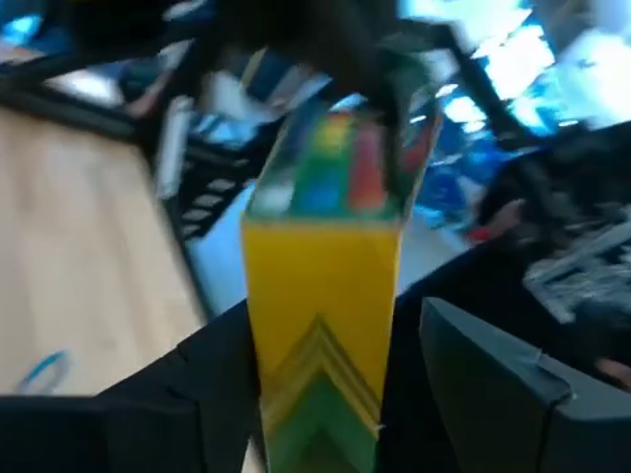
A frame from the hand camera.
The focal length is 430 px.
Query: How far away from the viewer does the point at (26, 83) sit (cm)? Leave out the unit.
Result: 52.0
Query: In this picture, how far from the camera is the point at (4, 226) (cm)? Leave out the unit.
Result: 42.1
Query: Where along the depth axis is the point at (95, 213), counting from the camera (cm)? Leave out the unit.
Result: 51.9
